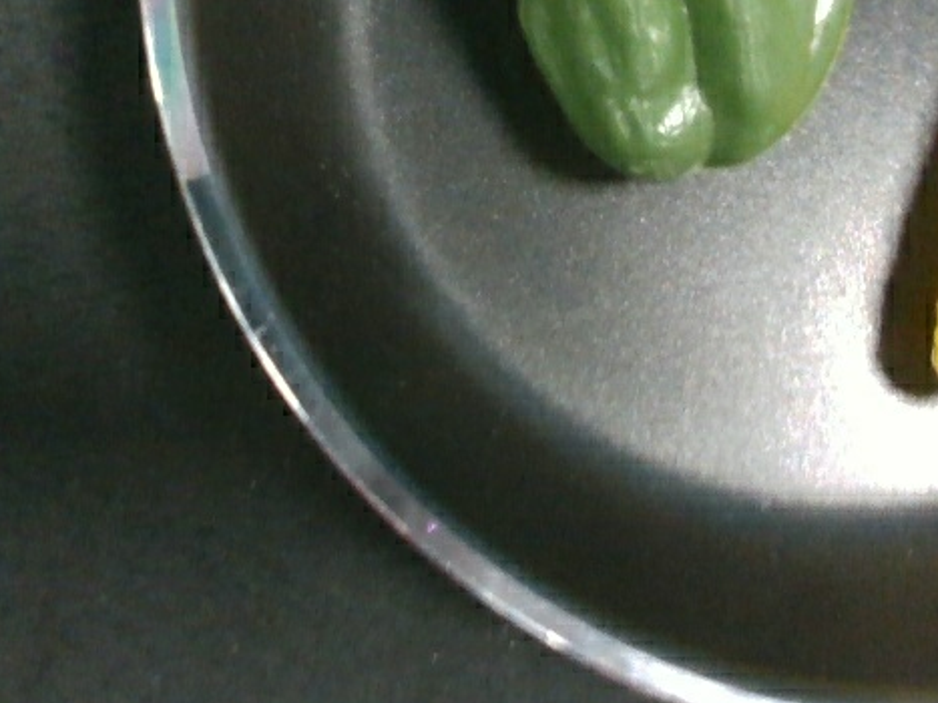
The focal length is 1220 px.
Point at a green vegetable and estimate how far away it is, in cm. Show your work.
Position in the image: (683, 23)
Endpoints: (527, 40), (842, 40)
Size in the image = 842 - 527 = 315 px
Actual size ≈ 4.8 cm
Depth = focal length * actual size / size in the image = 1220 * 4.8 / 315 = 18.6 cm
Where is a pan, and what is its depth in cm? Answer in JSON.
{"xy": [651, 408], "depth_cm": 21.4}
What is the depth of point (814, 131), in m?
0.21
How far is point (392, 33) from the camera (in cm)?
21.5
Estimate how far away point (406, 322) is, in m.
0.21
